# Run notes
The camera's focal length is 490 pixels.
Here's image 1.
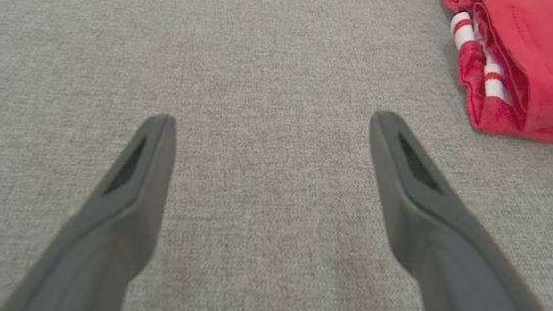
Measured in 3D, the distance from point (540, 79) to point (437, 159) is 1.9 in.
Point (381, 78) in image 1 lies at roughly 8.6 in from the camera.
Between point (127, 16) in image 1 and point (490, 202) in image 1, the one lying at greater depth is point (127, 16) in image 1.
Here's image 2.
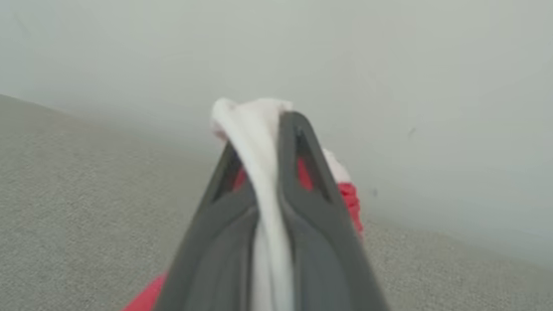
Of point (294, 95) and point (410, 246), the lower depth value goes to point (410, 246).
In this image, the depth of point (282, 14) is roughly 20.9 in.
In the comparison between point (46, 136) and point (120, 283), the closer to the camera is point (120, 283).
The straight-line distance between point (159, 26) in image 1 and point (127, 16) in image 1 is 0.8 in.
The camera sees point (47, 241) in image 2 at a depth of 13.1 in.
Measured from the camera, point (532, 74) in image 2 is 17.4 in away.
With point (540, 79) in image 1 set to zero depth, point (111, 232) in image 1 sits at -3.8 in.
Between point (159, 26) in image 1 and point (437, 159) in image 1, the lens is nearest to point (437, 159) in image 1.
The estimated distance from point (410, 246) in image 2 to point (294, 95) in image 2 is 10.8 in.
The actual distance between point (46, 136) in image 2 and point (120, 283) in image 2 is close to 8.7 in.
